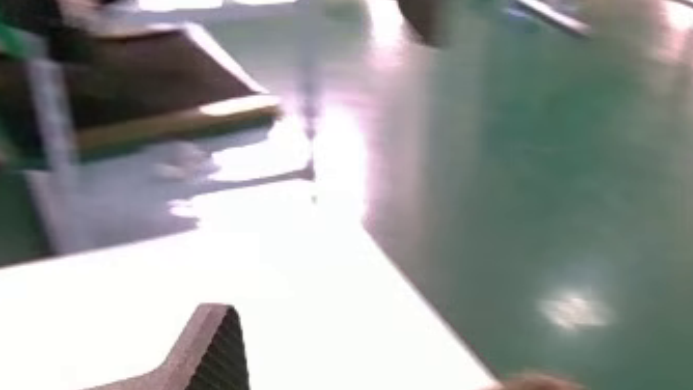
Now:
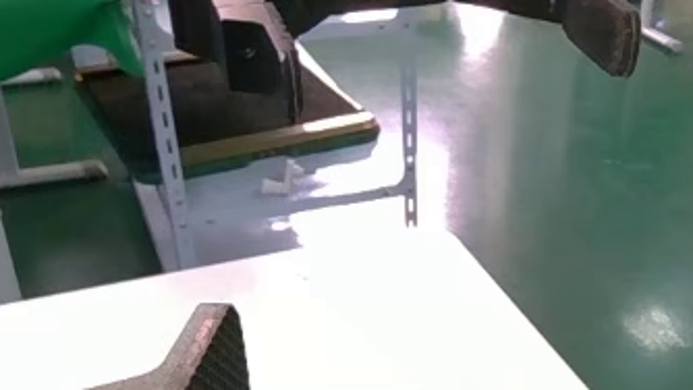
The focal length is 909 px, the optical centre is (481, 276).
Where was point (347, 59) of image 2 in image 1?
[249, 42]
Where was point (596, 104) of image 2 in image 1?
[505, 88]
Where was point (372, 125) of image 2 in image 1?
[274, 109]
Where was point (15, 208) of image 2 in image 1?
out of view
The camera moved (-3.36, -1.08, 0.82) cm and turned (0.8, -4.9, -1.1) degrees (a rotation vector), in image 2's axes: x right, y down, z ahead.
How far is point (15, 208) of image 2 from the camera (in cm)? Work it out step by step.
In image 1: out of view, so can't triangulate
Depth by eye: about 243.1 cm
